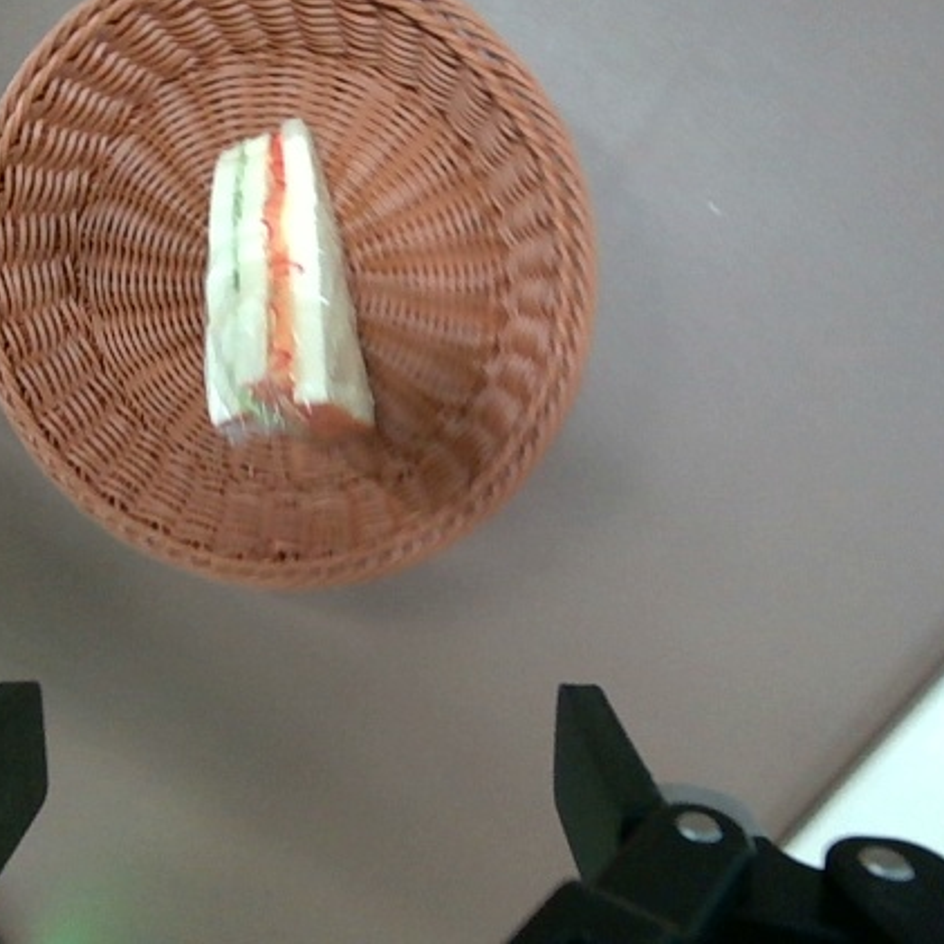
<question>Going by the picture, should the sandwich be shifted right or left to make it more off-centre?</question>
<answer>Left</answer>
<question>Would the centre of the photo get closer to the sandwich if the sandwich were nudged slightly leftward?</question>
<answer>No</answer>
